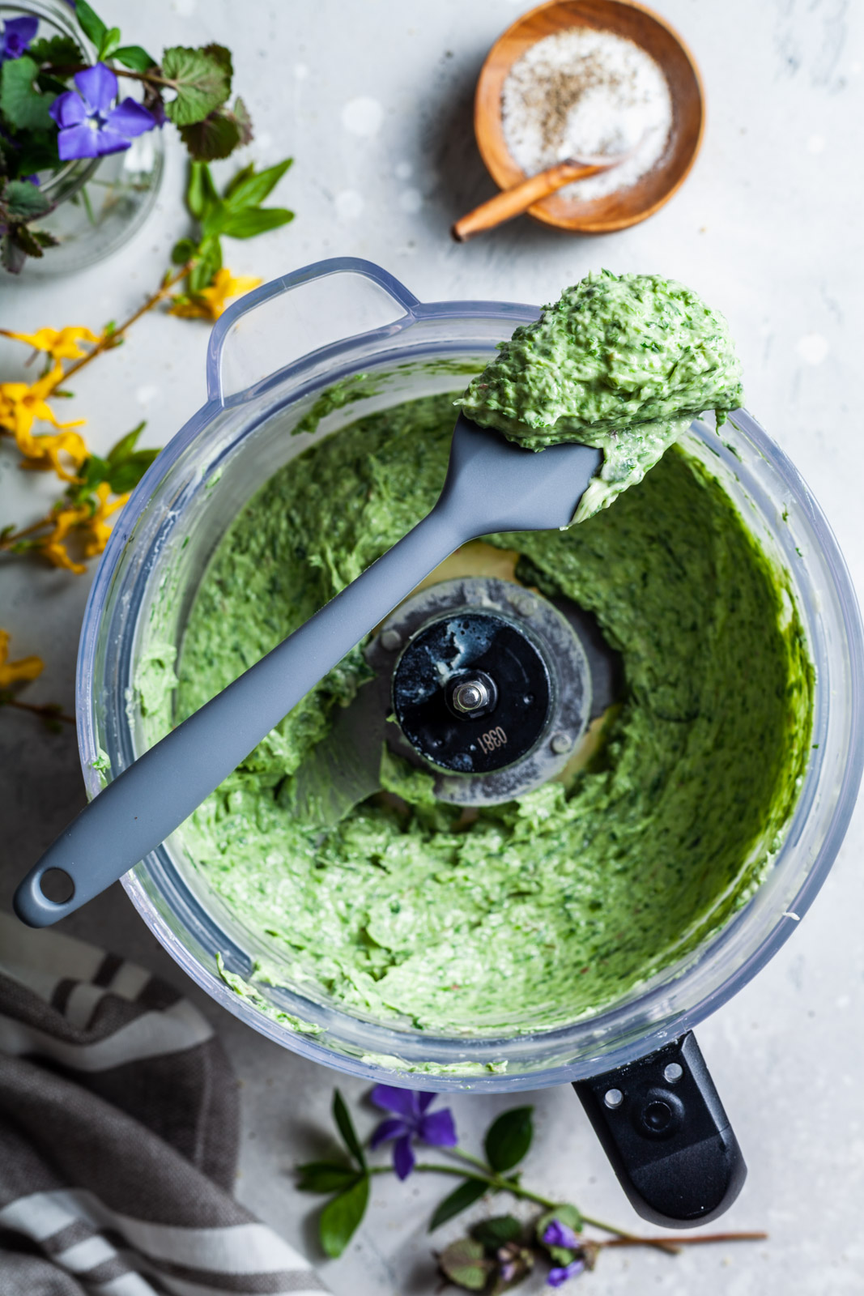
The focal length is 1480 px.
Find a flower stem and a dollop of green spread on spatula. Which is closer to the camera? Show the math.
Flower stem: pixel (540, 1199), depth ~ 53.5 cm
Dollop of green spread on spatula: pixel (610, 376), depth ~ 37.8 cm
Comparison: 37.8 < 53.5
Closer: dollop of green spread on spatula
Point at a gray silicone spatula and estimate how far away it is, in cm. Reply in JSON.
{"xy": [304, 658], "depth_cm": 38.8}
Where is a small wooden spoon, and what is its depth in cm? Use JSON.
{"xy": [530, 193], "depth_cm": 49.7}
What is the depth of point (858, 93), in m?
0.52
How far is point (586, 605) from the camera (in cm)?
50.4
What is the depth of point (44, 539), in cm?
52.0
